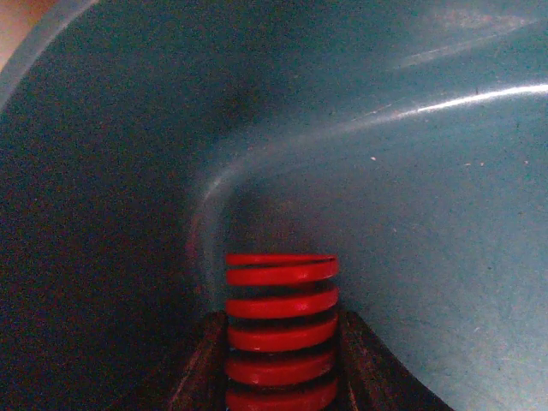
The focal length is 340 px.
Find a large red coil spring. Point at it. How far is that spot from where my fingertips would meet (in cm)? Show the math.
Where the fingertips would meet: at (282, 326), depth ≈ 9.5 cm
Large red coil spring: at (280, 363), depth ≈ 7.5 cm
Ahead = object depth − fingertip depth = 7.5 − 9.5 = -2.0 cm
Right of the fingertips ≈ -0.1 cm
Down from the fingertips ≈ 0.1 cm
Straight-line distance = √(ahead² + right² + down²) = √((-2.0)² + (-0.1)² + 0.1²) = 2.0 cm
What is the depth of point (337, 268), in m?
0.098
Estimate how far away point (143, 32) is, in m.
0.063
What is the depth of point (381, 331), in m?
0.093
